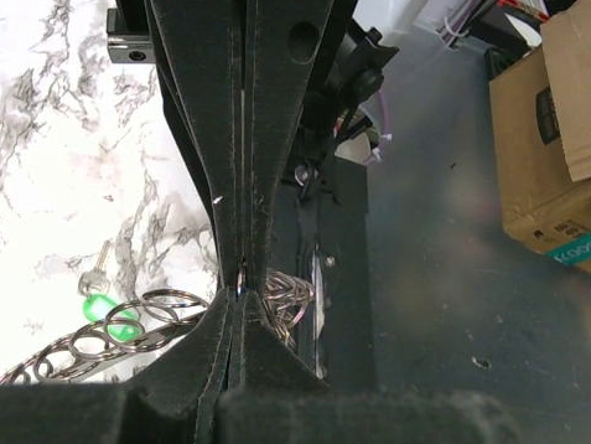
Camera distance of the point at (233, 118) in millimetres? Somewhere near 126 mm.
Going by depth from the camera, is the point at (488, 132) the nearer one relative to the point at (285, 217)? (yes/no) No.
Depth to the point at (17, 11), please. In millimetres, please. It's about 474 mm away.
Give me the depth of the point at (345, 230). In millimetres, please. Somewhere near 524 mm.
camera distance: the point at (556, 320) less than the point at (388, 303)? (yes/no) No.
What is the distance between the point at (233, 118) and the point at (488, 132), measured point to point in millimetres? It's about 676 mm.
